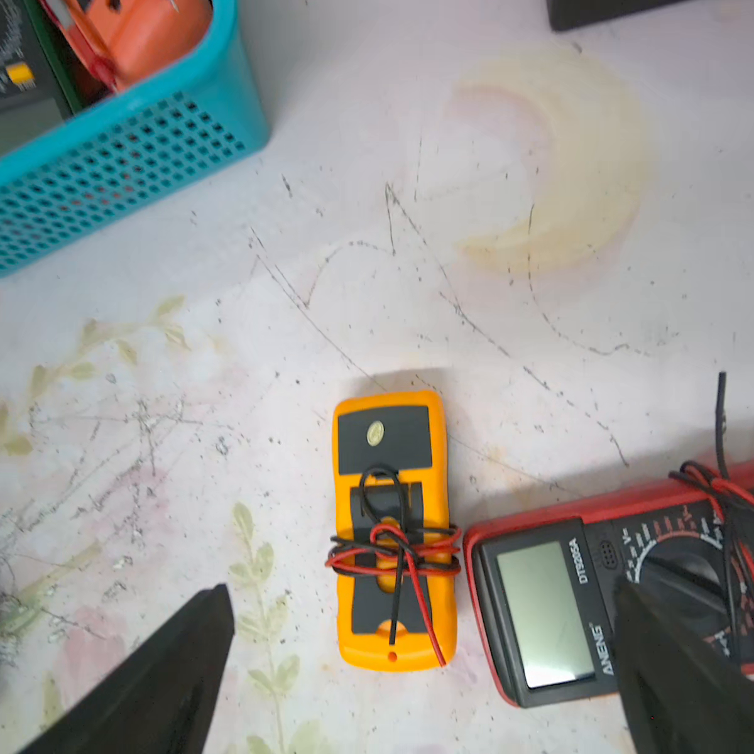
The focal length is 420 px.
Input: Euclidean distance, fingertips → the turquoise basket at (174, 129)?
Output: 29.8 cm
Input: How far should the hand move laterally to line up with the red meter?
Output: 6.9 cm right
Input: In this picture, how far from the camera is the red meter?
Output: 22.3 cm
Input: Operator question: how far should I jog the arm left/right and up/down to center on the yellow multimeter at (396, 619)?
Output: 1.0 cm left; 11.0 cm down
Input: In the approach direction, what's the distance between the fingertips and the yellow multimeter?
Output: 7.4 cm
